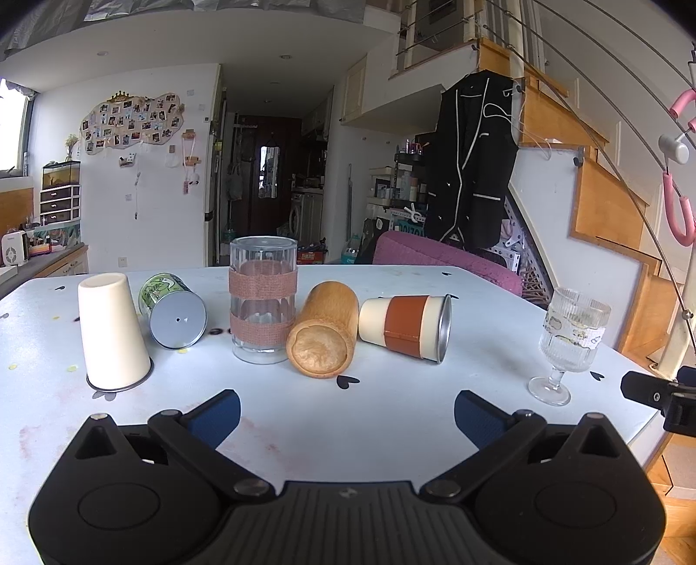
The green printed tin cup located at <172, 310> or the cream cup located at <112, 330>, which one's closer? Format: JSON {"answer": "cream cup"}
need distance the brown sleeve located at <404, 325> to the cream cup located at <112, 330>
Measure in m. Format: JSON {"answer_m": 0.304}
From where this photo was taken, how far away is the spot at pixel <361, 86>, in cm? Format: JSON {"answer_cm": 181.2}
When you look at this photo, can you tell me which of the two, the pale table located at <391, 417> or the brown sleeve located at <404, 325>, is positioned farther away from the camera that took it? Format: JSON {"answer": "brown sleeve"}
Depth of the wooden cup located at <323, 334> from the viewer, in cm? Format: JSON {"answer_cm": 31.5}
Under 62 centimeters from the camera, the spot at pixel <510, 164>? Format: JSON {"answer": false}
